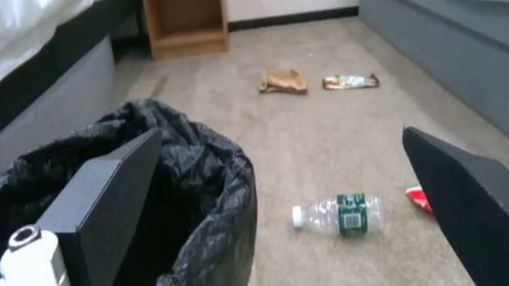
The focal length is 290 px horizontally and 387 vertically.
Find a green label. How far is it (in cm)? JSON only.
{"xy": [353, 214], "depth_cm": 55.9}
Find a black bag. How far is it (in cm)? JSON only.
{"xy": [181, 207], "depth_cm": 34.9}
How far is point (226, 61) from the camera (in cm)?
144.4
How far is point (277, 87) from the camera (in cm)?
112.9
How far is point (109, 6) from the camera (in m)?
1.222
